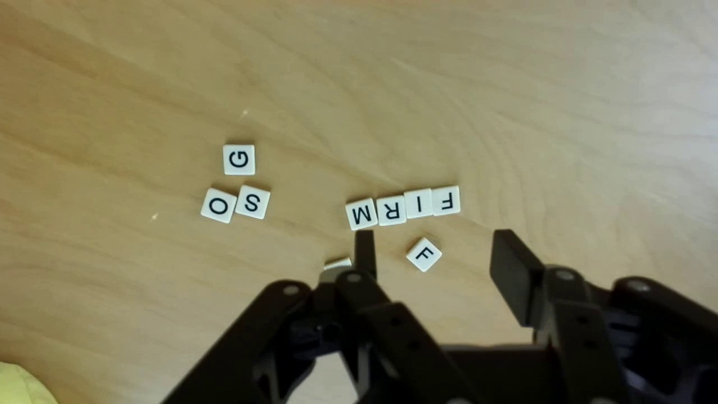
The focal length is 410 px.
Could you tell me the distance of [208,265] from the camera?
0.278 meters

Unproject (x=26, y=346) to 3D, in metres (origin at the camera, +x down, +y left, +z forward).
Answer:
(0.097, 0.229, 0.281)

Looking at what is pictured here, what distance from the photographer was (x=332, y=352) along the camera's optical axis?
121mm

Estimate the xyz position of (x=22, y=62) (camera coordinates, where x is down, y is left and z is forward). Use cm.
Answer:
(-8.2, 19.5, 23.6)

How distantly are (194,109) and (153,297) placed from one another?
13.1cm

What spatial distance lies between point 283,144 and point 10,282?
20.0cm

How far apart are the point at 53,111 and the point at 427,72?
226mm

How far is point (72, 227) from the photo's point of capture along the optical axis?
10.35 inches

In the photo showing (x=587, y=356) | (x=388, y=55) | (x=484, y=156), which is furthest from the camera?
(x=484, y=156)

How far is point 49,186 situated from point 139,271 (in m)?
0.075

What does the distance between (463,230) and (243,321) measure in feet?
0.697

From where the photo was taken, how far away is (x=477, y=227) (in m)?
0.290

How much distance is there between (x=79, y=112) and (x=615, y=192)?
1.165 ft

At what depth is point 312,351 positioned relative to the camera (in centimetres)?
11.7

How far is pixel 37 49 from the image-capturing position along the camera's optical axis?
0.235 m

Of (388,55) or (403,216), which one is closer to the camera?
(388,55)

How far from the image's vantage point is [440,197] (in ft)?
0.914

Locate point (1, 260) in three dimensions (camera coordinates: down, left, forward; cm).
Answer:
(3.5, 23.1, 26.4)

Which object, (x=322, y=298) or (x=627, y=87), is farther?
(x=627, y=87)

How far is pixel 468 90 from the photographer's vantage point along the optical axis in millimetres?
265

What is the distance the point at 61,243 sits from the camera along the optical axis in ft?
0.869

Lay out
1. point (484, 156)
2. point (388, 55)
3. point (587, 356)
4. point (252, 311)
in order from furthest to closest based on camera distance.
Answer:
point (484, 156)
point (388, 55)
point (252, 311)
point (587, 356)

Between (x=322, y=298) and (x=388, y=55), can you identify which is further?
(x=388, y=55)
